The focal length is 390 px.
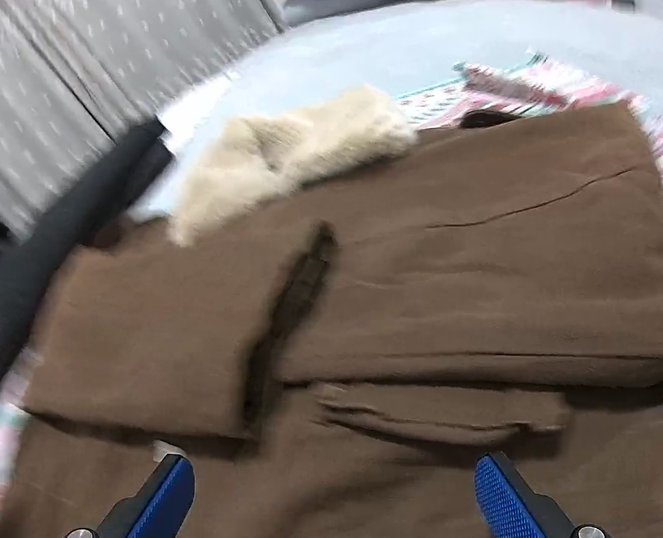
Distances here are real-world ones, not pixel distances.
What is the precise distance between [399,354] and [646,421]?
0.124m

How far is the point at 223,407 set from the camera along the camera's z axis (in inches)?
7.60

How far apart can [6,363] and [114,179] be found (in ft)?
1.182

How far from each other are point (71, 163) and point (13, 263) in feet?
5.998

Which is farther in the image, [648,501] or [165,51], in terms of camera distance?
[165,51]

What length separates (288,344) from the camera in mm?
212

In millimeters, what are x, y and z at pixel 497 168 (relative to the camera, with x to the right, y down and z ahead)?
(111, -73, 244)

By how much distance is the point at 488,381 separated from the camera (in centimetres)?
15.8

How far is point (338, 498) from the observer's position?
5.93 inches

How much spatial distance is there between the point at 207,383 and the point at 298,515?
9.4 centimetres

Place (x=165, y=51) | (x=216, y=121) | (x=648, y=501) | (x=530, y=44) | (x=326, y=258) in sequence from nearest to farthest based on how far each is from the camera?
1. (x=648, y=501)
2. (x=326, y=258)
3. (x=530, y=44)
4. (x=216, y=121)
5. (x=165, y=51)

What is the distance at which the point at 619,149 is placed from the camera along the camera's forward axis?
193mm

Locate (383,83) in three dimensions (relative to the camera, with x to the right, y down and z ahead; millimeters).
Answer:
(77, -291, 551)

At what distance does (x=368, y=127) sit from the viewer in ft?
0.997

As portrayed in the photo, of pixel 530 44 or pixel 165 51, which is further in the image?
pixel 165 51

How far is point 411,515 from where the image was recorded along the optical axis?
0.137 metres

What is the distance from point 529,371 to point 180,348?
205mm

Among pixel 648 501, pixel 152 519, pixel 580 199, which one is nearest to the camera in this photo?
pixel 152 519

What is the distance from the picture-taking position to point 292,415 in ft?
0.618

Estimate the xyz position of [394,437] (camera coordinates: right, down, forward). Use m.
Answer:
(0.028, 0.074, 0.160)

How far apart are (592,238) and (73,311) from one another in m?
0.431

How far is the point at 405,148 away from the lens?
0.292 meters

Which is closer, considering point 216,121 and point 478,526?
point 478,526
